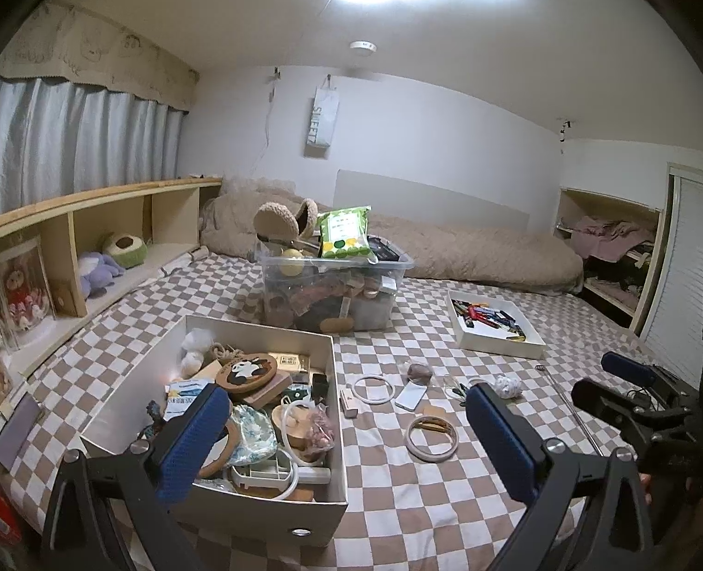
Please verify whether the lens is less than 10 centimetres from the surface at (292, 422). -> no
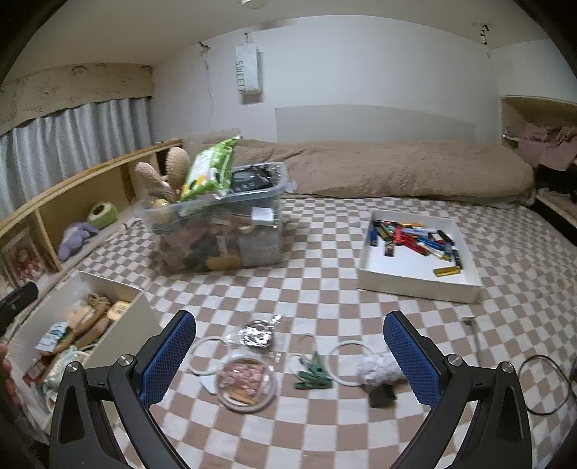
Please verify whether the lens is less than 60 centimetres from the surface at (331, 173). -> no
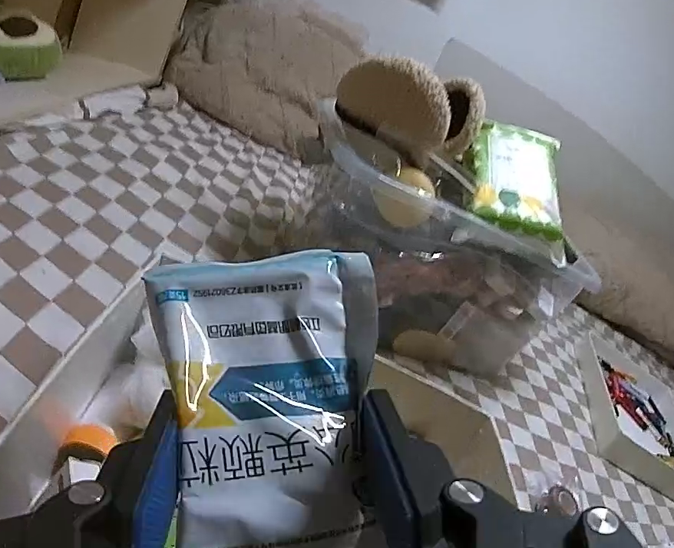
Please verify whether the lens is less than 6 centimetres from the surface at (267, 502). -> no
